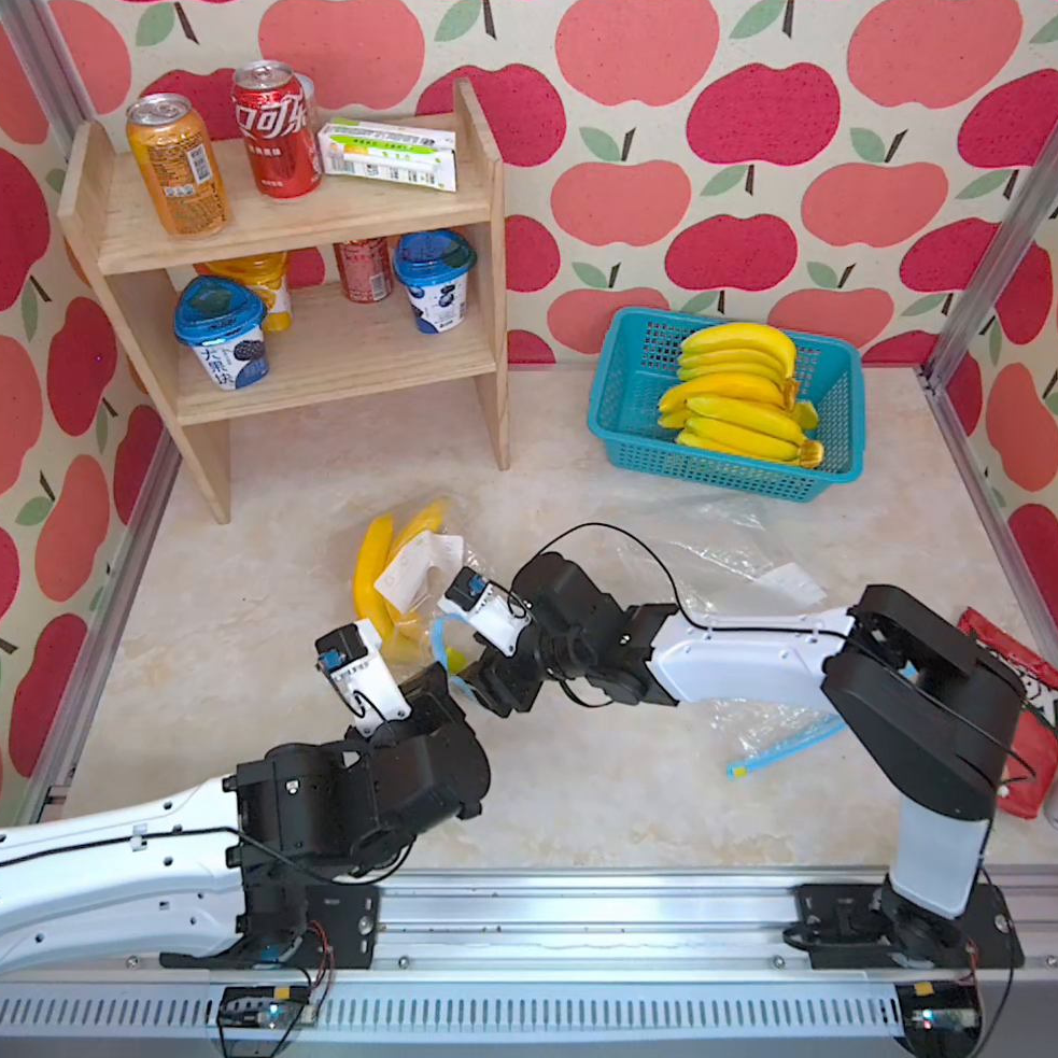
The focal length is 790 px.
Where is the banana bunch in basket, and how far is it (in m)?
(739, 395), 1.108 m
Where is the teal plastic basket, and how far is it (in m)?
(635, 358), 1.202 m
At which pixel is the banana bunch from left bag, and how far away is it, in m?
(736, 356), 1.113 m
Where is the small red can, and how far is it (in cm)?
(365, 268), 96.2 cm
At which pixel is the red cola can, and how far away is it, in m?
(282, 147), 0.747 m
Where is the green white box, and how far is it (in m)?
(361, 152), 0.784 m
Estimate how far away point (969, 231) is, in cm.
108.5
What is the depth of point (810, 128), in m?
0.985
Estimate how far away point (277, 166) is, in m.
0.762
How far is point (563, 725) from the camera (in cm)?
89.1
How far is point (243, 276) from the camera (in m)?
0.903
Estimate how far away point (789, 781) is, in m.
0.843
